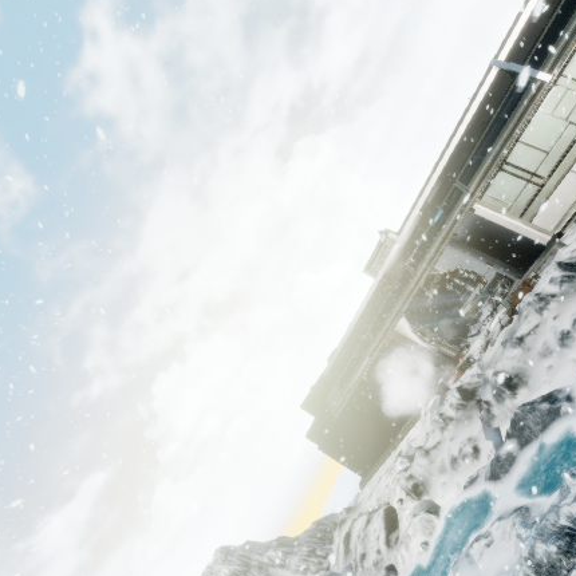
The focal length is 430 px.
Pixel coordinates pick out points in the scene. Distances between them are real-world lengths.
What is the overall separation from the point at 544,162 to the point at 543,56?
776 centimetres

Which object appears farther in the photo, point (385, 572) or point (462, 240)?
point (462, 240)

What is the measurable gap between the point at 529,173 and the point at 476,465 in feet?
30.6

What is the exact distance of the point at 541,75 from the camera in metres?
14.3

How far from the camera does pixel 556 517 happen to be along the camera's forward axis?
7431 mm

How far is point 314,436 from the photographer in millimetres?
23160

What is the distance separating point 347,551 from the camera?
1741cm

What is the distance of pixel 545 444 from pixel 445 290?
16080mm

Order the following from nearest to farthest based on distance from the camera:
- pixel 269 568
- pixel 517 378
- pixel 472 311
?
pixel 517 378, pixel 269 568, pixel 472 311

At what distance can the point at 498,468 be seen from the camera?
1099 cm

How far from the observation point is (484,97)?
56.5 ft

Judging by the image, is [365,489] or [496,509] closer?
[496,509]

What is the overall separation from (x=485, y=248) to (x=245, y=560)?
18279 millimetres

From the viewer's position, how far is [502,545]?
9019 millimetres

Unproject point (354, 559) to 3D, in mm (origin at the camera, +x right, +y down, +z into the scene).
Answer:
(2629, 10779, 16144)

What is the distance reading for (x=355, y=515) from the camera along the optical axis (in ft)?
62.3

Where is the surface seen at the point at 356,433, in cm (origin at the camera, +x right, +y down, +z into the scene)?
(343, 737, 2116)

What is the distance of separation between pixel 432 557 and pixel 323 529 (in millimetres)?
10796

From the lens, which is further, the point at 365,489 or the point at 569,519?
the point at 365,489

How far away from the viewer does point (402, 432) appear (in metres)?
19.3

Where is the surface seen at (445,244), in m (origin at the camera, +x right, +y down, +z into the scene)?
(5.82, -1.50, 16.90)

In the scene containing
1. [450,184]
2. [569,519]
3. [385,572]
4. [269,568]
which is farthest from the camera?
[269,568]

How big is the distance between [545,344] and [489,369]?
2.38m
